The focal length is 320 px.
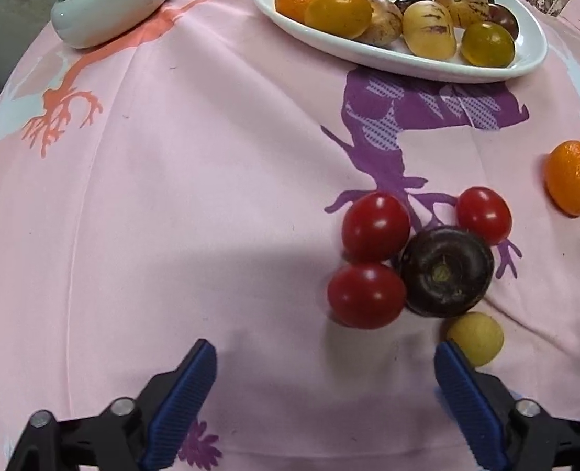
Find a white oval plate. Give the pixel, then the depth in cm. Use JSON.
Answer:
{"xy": [529, 62], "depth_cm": 15.6}

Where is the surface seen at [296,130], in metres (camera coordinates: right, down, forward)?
(0.002, -0.058, 0.170)

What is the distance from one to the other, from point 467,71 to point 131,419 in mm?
220

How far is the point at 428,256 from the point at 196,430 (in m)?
0.132

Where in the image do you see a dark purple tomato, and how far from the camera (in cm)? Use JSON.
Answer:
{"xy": [446, 271], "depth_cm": 12.3}

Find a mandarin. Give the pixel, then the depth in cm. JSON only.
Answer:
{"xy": [577, 178], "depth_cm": 12.6}

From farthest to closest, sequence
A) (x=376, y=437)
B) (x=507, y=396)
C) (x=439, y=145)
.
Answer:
(x=439, y=145) > (x=376, y=437) > (x=507, y=396)

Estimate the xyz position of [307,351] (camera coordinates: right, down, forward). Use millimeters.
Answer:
(7, 51, 137)

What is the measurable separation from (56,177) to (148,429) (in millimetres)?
199

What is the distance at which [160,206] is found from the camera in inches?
6.60

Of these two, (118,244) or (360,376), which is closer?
(360,376)

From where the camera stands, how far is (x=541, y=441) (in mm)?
46

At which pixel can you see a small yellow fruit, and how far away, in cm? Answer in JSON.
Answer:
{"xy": [477, 339], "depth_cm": 11.2}

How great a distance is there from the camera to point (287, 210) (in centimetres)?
16.2

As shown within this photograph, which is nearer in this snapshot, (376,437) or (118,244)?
(376,437)

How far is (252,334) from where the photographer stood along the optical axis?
0.141m

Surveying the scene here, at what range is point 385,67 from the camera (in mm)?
173

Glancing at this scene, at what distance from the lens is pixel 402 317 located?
13.8 centimetres

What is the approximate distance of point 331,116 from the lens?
18.1cm

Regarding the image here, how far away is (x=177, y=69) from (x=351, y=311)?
0.689ft

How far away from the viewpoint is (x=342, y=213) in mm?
160
